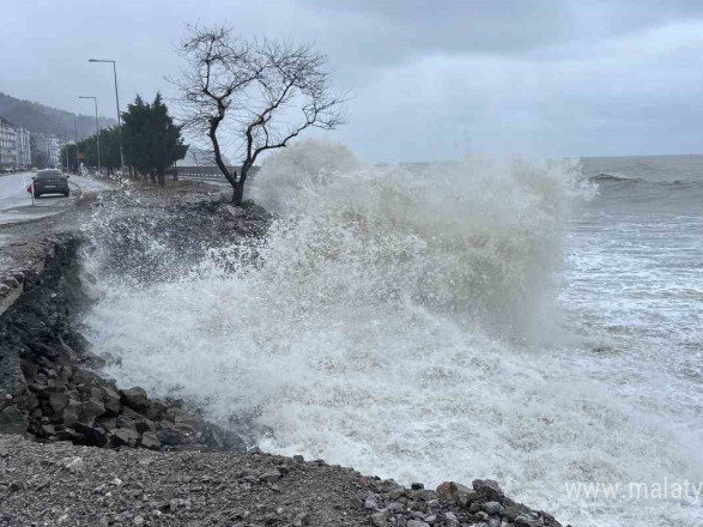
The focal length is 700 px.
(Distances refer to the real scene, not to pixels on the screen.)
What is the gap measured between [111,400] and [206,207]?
15.6 meters

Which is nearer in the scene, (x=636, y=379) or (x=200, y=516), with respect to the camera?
(x=200, y=516)

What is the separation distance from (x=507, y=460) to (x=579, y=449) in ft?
2.36

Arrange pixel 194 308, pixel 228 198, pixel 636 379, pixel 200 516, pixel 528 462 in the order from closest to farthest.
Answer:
1. pixel 200 516
2. pixel 528 462
3. pixel 636 379
4. pixel 194 308
5. pixel 228 198

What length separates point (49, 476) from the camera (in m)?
3.86

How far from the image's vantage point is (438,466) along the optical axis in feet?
18.6

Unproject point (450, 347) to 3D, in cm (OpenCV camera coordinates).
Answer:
(126, 107, 889)

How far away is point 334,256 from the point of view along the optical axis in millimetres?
11644

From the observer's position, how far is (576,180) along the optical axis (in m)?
12.7

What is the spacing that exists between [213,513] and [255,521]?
0.75ft

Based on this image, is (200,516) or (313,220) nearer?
(200,516)

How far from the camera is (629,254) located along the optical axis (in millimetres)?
19117

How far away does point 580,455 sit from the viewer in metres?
5.90

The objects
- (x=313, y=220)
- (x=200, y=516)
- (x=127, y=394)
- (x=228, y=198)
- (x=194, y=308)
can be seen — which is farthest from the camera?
(x=228, y=198)

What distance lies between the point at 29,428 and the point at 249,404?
2.03 meters

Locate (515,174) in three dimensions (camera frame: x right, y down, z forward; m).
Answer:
(2.97, -1.61, 12.71)

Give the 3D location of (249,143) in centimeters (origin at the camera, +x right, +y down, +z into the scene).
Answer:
(-339, -401, 2347)

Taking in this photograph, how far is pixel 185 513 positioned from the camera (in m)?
3.59

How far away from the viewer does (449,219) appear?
1221cm

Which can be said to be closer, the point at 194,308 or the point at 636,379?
the point at 636,379

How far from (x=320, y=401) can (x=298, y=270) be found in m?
4.51

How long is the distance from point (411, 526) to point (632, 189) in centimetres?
4974

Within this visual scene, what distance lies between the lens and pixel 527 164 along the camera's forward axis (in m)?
12.7
